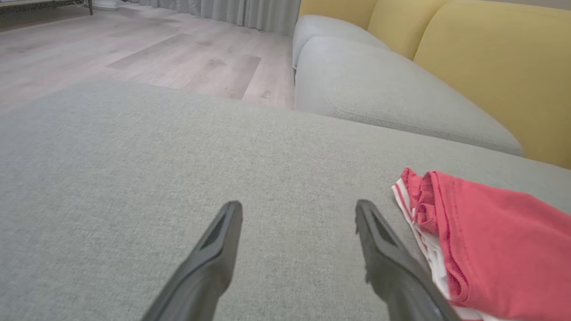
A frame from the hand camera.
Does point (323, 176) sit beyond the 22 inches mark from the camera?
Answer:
No
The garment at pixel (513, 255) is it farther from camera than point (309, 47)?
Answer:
No
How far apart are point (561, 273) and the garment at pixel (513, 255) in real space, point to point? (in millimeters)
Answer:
Best guess: 36 millimeters.
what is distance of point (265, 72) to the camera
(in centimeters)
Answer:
Maybe 201.9 centimeters.
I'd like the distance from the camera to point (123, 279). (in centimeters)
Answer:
Roughly 17.7 centimeters.
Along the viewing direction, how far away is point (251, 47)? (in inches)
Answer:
Its depth is about 103.2 inches.
